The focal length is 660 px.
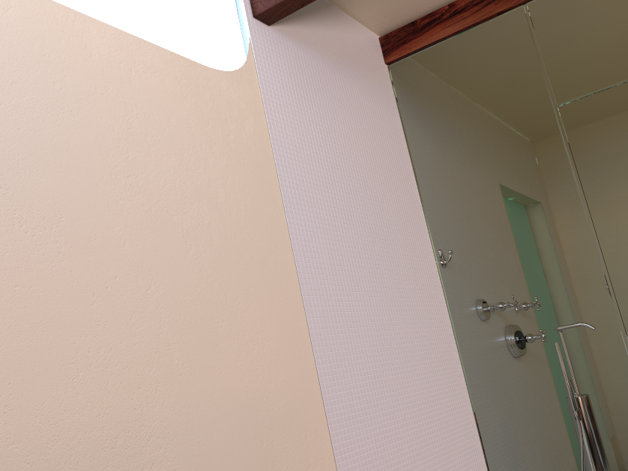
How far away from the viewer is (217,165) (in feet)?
6.19

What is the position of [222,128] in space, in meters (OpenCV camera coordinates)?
(-0.27, -0.31, 1.96)

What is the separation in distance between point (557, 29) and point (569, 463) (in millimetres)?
1752

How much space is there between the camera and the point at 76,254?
139 centimetres

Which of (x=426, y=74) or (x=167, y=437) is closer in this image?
(x=167, y=437)

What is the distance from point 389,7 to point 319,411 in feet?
6.30

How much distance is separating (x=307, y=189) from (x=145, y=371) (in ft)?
3.19

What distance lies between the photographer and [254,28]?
231 cm

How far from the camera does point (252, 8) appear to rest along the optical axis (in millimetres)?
2327

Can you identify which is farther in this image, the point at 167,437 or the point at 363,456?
the point at 363,456

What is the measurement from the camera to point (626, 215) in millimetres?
2505

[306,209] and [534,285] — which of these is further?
[534,285]

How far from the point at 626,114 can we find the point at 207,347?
1882 mm

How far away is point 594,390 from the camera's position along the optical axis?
2.51 metres

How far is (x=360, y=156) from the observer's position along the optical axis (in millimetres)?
2649

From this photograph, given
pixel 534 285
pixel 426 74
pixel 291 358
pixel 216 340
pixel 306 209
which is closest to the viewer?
pixel 216 340

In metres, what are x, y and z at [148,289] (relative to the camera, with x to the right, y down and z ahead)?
(-0.38, 0.12, 1.52)

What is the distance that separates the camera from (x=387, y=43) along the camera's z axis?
320 centimetres

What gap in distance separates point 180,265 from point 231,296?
0.18 metres

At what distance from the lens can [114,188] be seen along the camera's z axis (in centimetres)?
154

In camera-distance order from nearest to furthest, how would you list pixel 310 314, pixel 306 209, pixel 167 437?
pixel 167 437 < pixel 310 314 < pixel 306 209

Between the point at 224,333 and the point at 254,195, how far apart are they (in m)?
0.47

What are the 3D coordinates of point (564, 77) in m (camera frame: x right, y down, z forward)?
(1.02, -0.64, 2.71)
